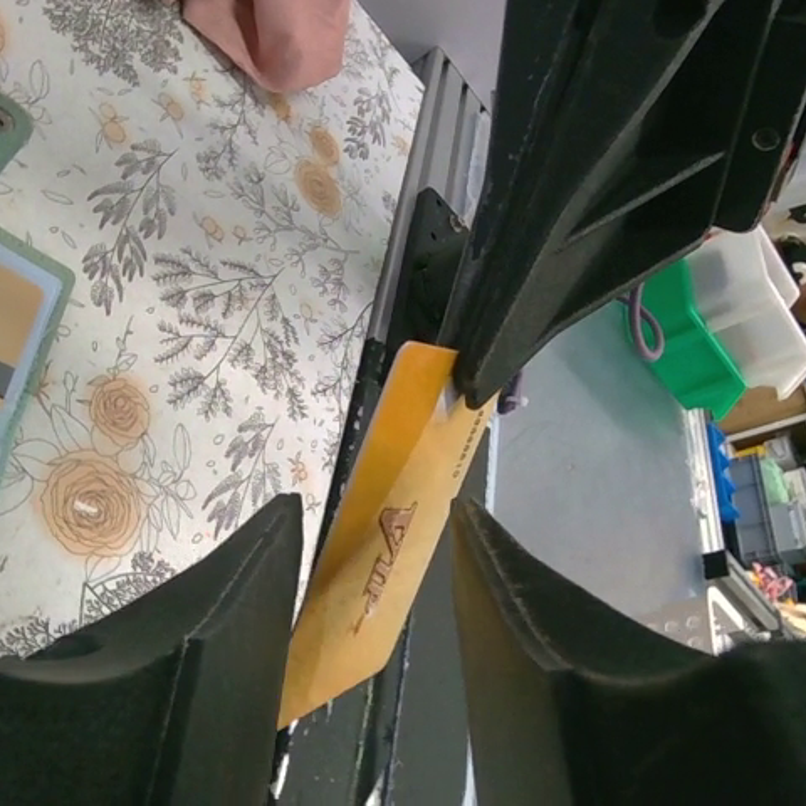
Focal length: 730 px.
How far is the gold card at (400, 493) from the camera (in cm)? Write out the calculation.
True span ~ 8.1 cm
Edge pixels: (315, 707), (456, 354)
Span in the image = sqrt((456 - 315)**2 + (707 - 354)**2) = 380 px
Depth = focal length * true span / span in the image = 730 * 8.1 / 380 = 15.6 cm
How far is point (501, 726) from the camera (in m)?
0.09
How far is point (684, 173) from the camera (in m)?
0.15
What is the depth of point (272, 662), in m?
0.11
